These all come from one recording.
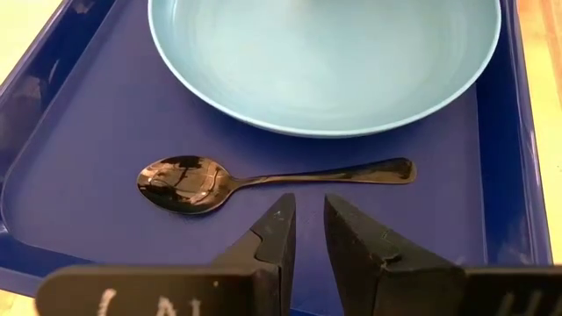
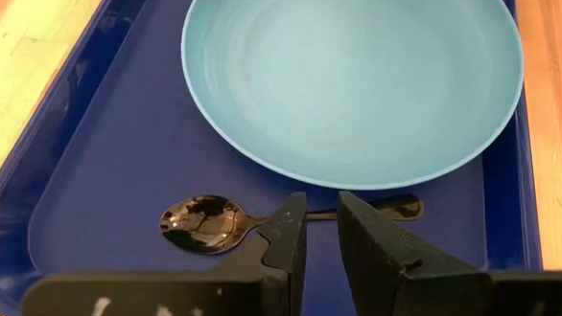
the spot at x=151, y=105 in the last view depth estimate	10.0 inches
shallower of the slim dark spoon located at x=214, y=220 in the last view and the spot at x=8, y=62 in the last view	The slim dark spoon located at x=214, y=220 in the last view
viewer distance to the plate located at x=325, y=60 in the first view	8.6 inches
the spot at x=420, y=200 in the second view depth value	8.3 inches
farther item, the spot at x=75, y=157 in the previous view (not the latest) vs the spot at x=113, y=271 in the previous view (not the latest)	The spot at x=75, y=157 in the previous view (not the latest)
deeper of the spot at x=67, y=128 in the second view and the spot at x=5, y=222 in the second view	The spot at x=67, y=128 in the second view
